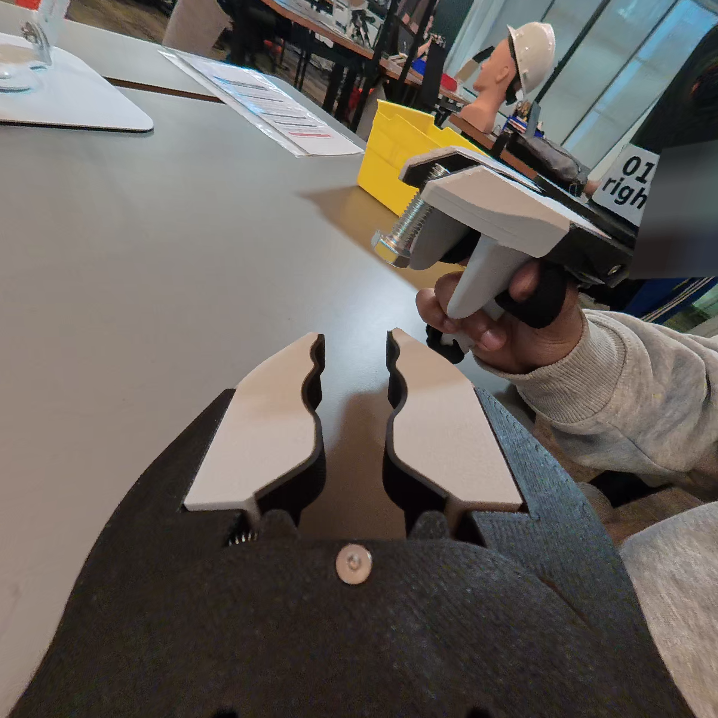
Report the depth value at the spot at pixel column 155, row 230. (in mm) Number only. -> 232
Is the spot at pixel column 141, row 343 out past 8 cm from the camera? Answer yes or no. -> Yes
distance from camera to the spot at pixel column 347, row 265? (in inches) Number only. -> 12.5
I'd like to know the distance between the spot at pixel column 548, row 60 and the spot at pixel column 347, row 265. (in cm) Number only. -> 170.9
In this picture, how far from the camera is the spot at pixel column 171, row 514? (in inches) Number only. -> 2.4
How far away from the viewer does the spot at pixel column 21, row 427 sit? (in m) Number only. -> 0.129
